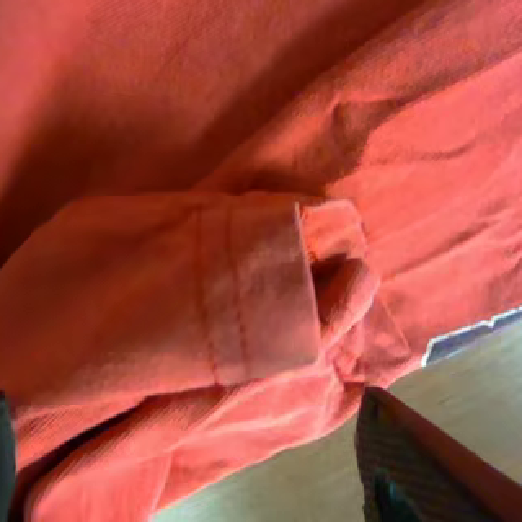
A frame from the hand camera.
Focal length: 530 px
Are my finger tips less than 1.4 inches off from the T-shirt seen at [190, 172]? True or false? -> false
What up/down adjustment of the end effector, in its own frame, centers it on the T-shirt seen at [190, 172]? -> up: 1.1 inches
